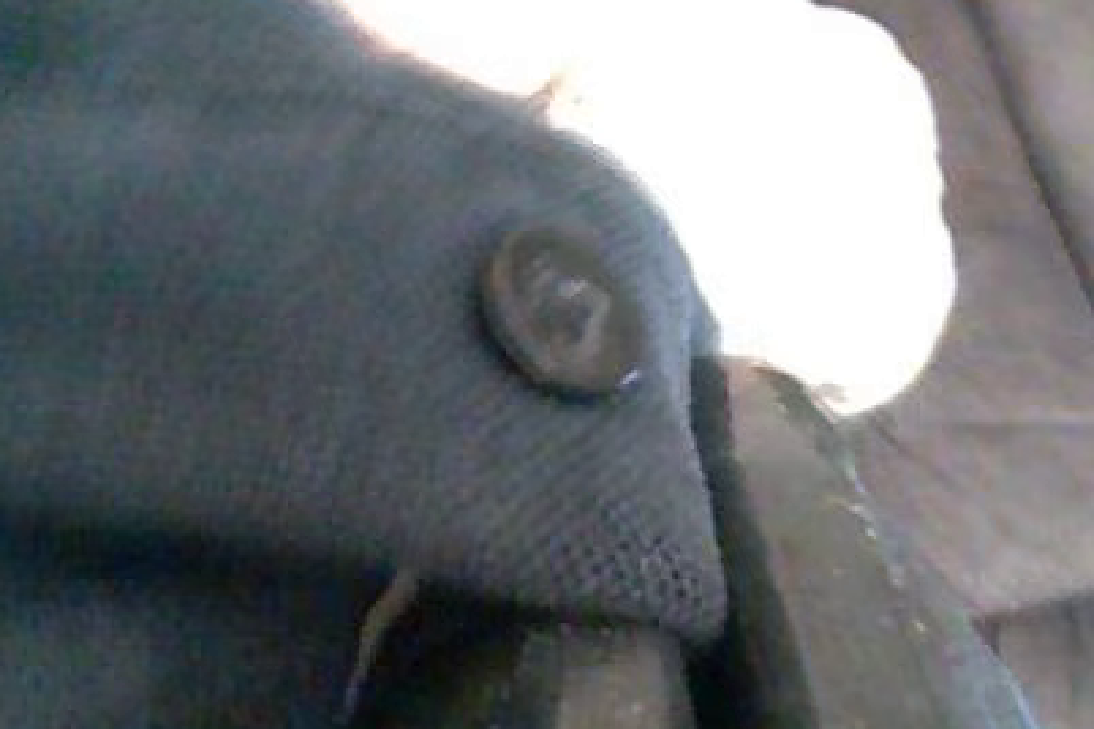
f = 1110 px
### Toward which side of the frame must the dark blue knitted garment at 137,395 be moved to get to the round button at 561,308? Say left or right.
Right.

### With fingers that open to 0.93 inches, is the round button at 561,308 narrow enough for the gripper to close around it?
Yes.

